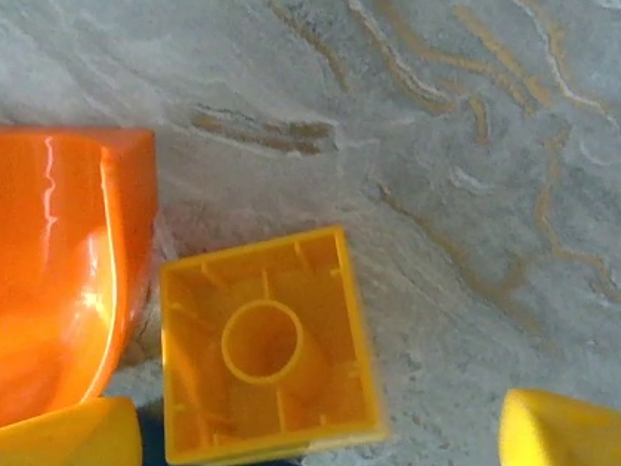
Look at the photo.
[request] Depth to pixel column 374, row 204, please. Report lengths in inches. Tell me briefly.
[reply] The depth is 4.0 inches.
[request] Does this frame include the upside-down yellow brick? (Y/N)
[reply] Y
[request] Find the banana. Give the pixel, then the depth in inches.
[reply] I don't see a banana.
[request] Please tell me the depth of the curved orange brick as seen from the camera. Report lengths in inches. Tell me briefly.
[reply] About 3.9 inches.
